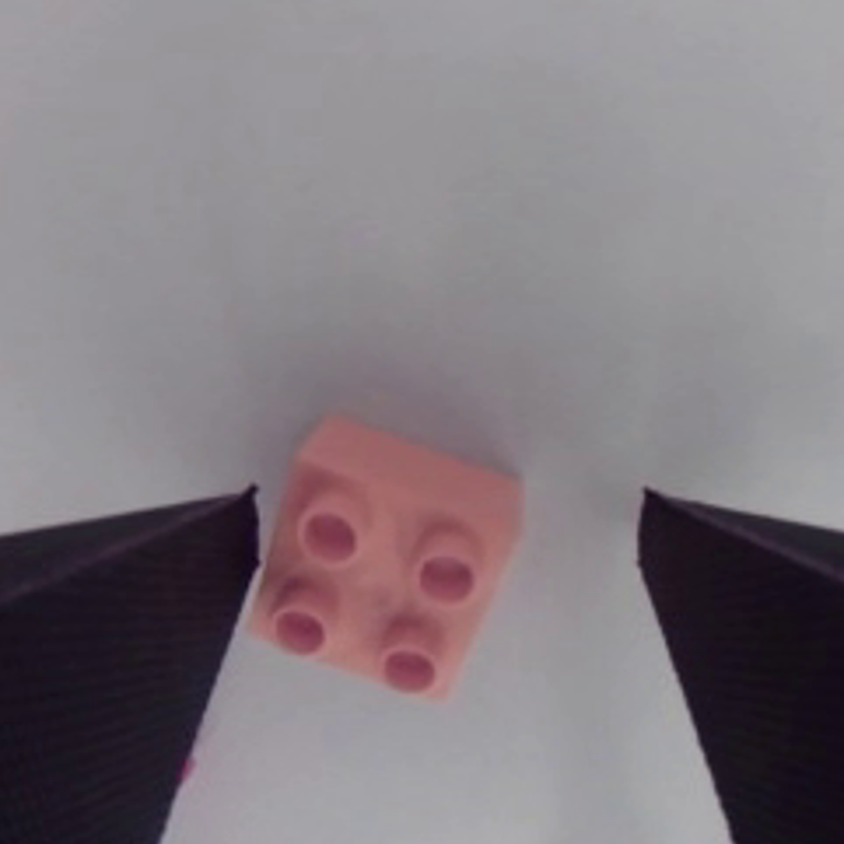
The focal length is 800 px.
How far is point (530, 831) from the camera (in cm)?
13.0
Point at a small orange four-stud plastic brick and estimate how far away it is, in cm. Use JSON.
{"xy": [390, 551], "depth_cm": 10.1}
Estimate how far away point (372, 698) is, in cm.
12.7
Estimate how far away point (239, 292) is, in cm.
11.8
